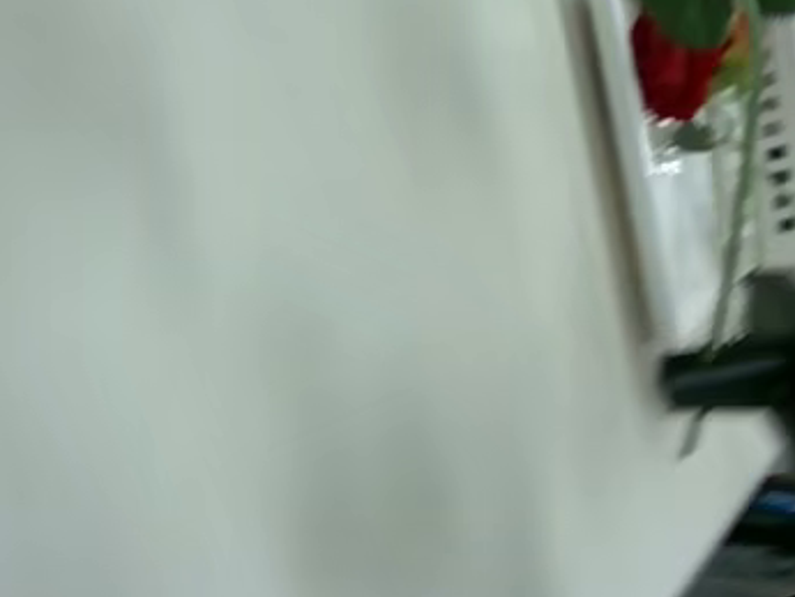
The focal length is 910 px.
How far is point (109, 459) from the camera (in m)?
0.349
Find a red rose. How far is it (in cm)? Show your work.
Pixel: (667, 79)
Edge pixels: (635, 58), (707, 88)
Apparent span = √((707 - 635)² + (88 - 58)²) = 78 px
Physical span ≈ 6.2 cm
Distance from the camera = focal length · physical span / apparent span = 910 · 6.2 / 78 = 72.3 cm
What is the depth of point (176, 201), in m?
0.387
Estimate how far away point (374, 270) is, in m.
0.490
